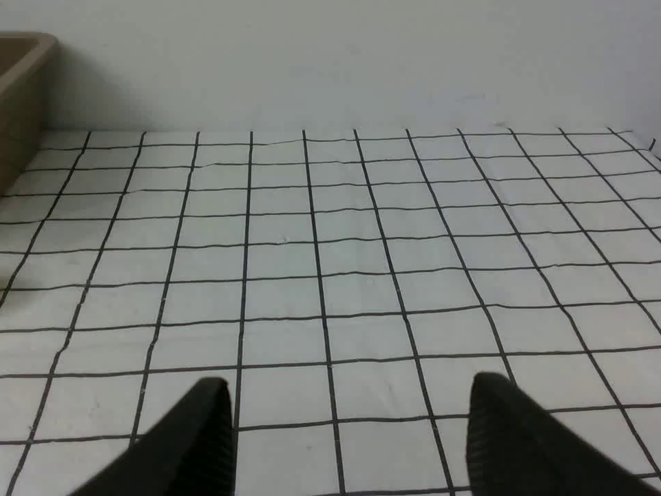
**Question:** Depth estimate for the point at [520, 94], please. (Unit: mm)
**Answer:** Maybe 576 mm.

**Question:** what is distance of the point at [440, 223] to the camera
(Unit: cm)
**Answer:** Approximately 45.5 cm.

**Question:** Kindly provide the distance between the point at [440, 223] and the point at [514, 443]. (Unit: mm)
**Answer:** Looks like 369 mm.

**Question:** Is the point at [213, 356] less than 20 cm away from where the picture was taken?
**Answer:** no

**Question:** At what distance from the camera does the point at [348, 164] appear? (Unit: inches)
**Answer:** Maybe 20.8 in.

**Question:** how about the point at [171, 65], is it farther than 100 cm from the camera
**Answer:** no

